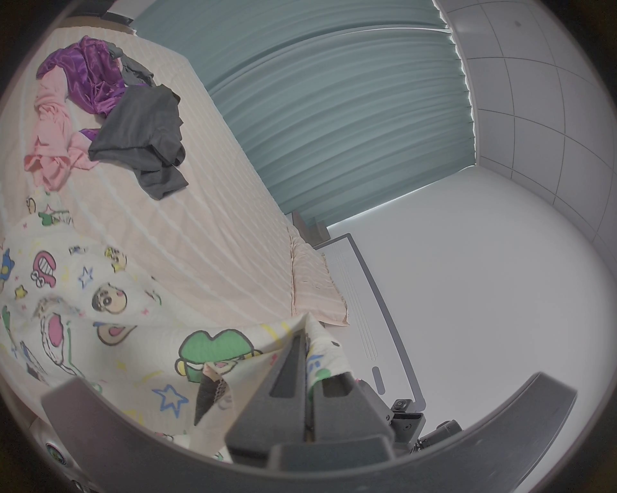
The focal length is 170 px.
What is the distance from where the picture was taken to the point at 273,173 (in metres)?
1.480

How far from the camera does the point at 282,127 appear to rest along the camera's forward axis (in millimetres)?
1229

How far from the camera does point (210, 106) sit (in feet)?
2.469

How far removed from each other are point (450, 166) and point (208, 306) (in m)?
2.530

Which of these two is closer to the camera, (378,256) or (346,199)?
(378,256)

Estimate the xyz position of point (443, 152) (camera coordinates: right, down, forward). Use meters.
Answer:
(1.551, -1.069, 1.394)

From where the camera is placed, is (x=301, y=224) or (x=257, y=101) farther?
(x=301, y=224)

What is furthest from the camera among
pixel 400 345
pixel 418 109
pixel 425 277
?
pixel 418 109

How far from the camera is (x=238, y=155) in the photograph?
3.080 ft

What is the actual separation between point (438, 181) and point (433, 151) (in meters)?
0.388

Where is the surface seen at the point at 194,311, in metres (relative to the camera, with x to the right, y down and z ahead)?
(-0.243, 0.141, 0.303)

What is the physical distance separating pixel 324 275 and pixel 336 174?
99.7cm

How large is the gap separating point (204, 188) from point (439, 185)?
7.285 ft

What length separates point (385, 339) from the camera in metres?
0.823

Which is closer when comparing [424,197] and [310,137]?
[310,137]

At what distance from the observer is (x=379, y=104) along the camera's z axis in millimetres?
1128

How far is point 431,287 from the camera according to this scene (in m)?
0.911

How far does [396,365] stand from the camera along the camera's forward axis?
694mm

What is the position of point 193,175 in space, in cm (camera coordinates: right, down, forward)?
(-38.6, -24.4, 47.3)

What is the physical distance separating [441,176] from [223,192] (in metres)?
2.280

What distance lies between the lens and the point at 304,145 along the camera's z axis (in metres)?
1.343

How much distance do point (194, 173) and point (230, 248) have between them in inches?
11.59

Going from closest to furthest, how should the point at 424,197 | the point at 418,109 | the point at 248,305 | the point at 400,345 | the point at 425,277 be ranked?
the point at 248,305, the point at 400,345, the point at 425,277, the point at 418,109, the point at 424,197
